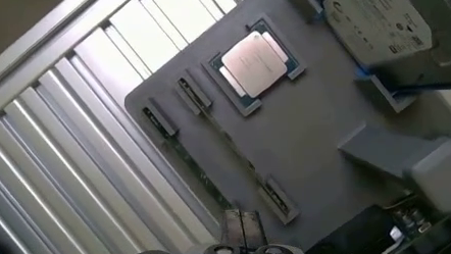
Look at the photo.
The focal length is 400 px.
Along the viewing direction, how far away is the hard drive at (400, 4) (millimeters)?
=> 215 mm
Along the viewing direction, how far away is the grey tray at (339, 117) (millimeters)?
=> 330 mm
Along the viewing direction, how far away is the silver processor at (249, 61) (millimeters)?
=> 316 mm
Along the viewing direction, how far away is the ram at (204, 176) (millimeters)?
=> 337 mm
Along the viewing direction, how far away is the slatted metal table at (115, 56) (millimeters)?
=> 341 mm
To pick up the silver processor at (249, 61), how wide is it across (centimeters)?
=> 4.7 cm
